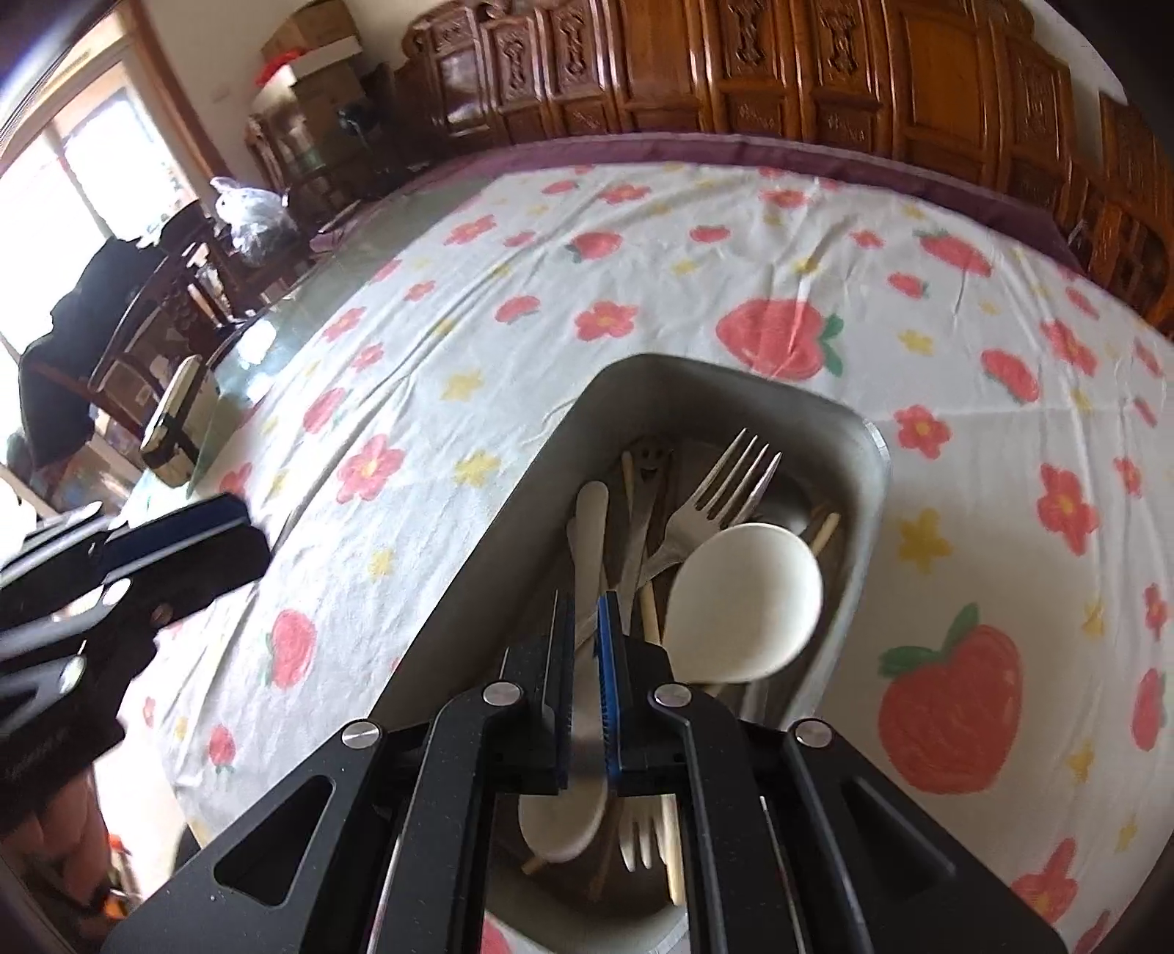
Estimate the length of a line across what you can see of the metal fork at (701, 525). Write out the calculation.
True span: about 6.5 cm
Endpoints: (666, 569), (768, 445)
Span in pixels = sqrt((768 - 666)^2 + (569 - 445)^2) = 161 px
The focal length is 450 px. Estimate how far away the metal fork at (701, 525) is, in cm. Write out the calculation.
Depth = focal length * true span / span in pixels = 450 * 6.5 / 161 = 18.2 cm
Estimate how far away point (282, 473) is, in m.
0.30
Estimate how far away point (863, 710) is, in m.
0.14
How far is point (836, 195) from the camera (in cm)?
33.4
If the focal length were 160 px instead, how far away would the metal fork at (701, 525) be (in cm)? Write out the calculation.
Depth = focal length * true span / span in pixels = 160 * 6.5 / 161 = 6.5 cm
